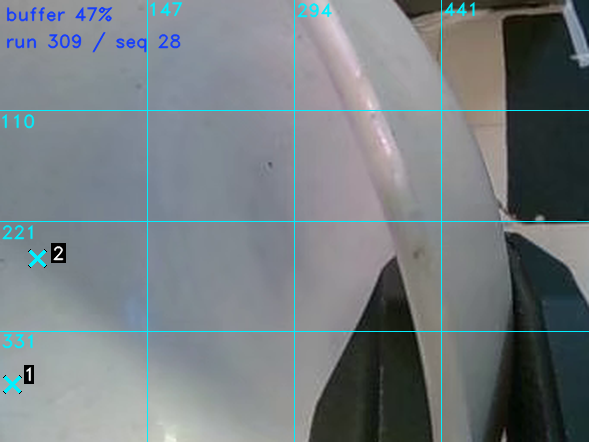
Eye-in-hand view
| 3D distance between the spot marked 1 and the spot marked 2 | 0.028 m |
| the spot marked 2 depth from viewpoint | 0.168 m |
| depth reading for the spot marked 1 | 0.164 m |
